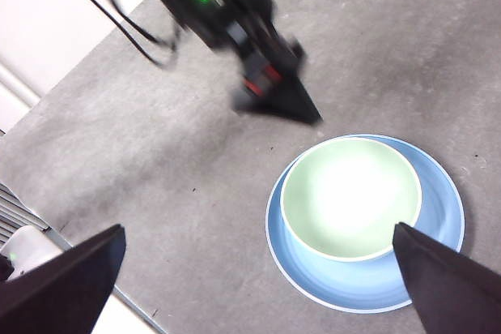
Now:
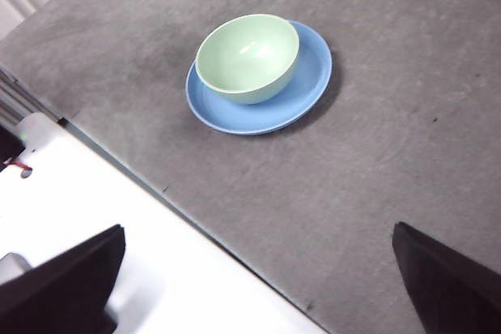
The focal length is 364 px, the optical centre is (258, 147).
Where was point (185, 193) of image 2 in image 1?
[176, 317]
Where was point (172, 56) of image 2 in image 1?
[159, 153]
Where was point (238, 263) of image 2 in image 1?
out of view
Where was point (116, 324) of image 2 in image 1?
out of view
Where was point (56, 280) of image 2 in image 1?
on the gripper
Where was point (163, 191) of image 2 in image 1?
[153, 315]
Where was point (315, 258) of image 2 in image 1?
out of view
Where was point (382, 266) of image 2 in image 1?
out of view
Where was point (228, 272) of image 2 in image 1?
out of view
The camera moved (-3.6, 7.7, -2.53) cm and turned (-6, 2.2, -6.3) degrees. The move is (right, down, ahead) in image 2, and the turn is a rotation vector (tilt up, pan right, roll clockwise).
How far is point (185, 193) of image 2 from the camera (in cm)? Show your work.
Match in image 1: (176, 317)
Lens distortion: small
Without the rotation = (176, 317) rotated by (6, -2.2, 6.3) degrees = (149, 264)
Parallax in y = 264 - 193 = 71 px
Pixels from centre = 264 - 147 = 117 px
Depth = (focal length * move down - pixels from centre * move ahead) / parallax = (364 * 7.7 - 117 * (-2.53)) / 71 = (2802.8 - (-296.01)) / 71 = 3098.81 / 71 = 43.6 cm
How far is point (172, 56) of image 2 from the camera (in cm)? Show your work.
Match in image 1: (159, 153)
Lens distortion: small
Without the rotation = (159, 153) rotated by (6, -2.2, 6.3) degrees = (145, 103)
Parallax in y = 103 - 56 = 47 px
Pixels from centre = 103 - 147 = -44 px
Depth = (focal length * move down - pixels from centre * move ahead) / parallax = (364 * 7.7 - (-44) * (-2.53)) / 47 = (2802.8 - 111.32) / 47 = 2691.48 / 47 = 57.3 cm
